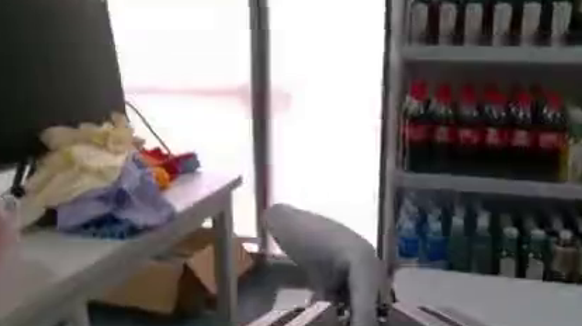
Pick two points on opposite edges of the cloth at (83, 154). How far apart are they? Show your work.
True span ≈ 21.2 cm
Edge pixels: (25, 182), (131, 132)
Apparent span = √((131 - 25)² + (182 - 132)²) = 117 px
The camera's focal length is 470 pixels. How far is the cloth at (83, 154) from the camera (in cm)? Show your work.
Depth = focal length × true span / apparent span = 470 × 21.2 / 117 = 85.2 cm
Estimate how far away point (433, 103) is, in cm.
132.9
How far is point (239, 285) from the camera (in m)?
2.133
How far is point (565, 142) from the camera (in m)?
1.247
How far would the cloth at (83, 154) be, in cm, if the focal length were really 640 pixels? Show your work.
Depth = focal length × true span / apparent span = 640 × 21.2 / 117 = 116.0 cm
